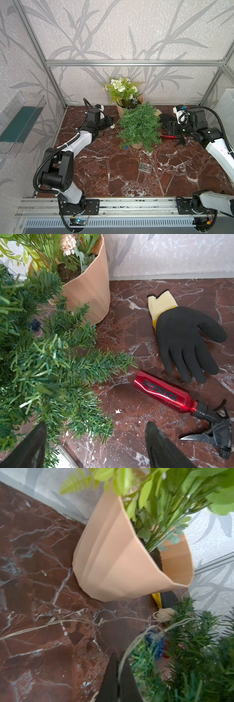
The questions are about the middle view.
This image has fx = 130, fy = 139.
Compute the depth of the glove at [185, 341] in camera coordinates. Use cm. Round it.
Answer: 33 cm
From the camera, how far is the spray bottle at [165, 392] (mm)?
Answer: 285 mm
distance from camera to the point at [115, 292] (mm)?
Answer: 466 mm
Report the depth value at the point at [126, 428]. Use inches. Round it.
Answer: 12 in
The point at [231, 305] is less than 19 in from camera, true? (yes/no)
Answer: yes
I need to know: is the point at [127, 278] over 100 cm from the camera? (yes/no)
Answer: no
